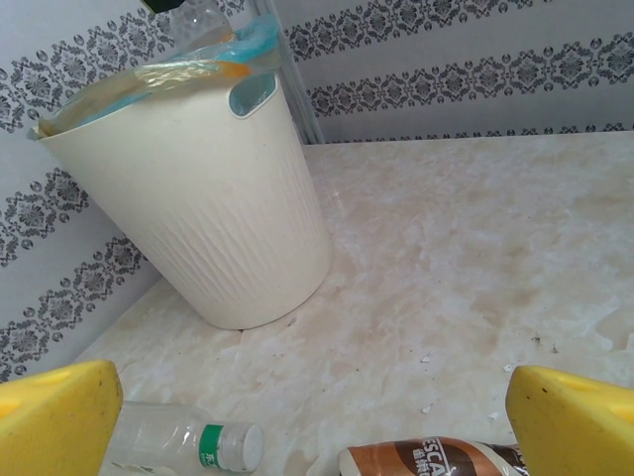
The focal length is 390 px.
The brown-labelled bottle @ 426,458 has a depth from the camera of 259 mm.
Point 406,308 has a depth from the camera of 438 mm.
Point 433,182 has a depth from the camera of 608 mm.
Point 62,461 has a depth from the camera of 74 mm.
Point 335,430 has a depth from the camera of 358 mm.
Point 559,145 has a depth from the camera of 567 mm.
